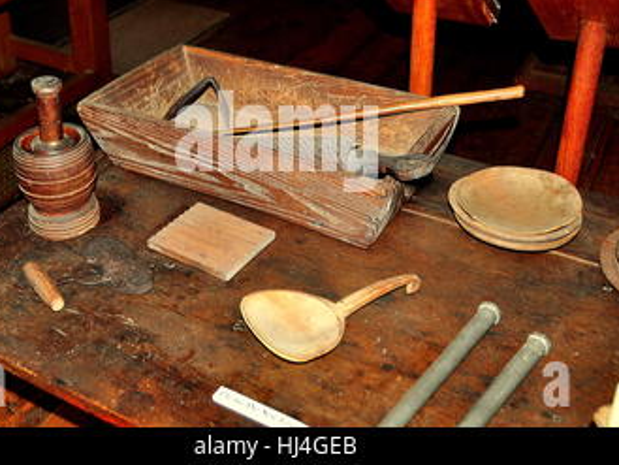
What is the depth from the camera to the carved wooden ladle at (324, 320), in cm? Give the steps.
Opposite edges: (239, 307), (421, 286)
Physical span across the line of sight ≈ 32.3 cm
Span in pixels = √((421 - 239)² + (307 - 286)²) = 183 px
Focal length ≈ 840 px
Depth = focal length · physical span / span in pixels = 840 · 32.3 / 183 = 148.3 cm
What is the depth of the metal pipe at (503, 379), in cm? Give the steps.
Opposite edges: (545, 334), (470, 427)
Physical span across the line of sight ≈ 19.2 cm
Span in pixels = √((545 - 470)² + (427 - 334)²) = 119 px
Depth = focal length · physical span / span in pixels = 840 · 19.2 / 119 = 135.5 cm
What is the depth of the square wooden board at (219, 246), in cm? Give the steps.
Opposite edges: (146, 245), (275, 232)
Physical span across the line of sight ≈ 26.0 cm
Span in pixels = √((275 - 146)² + (245 - 232)²) = 130 px
Depth = focal length · physical span / span in pixels = 840 · 26.0 / 130 = 168.0 cm
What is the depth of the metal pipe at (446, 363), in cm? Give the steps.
Opposite edges: (496, 304), (392, 427)
Physical span across the line of sight ≈ 26.5 cm
Span in pixels = √((496 - 392)² + (427 - 304)²) = 161 px
Depth = focal length · physical span / span in pixels = 840 · 26.5 / 161 = 138.3 cm
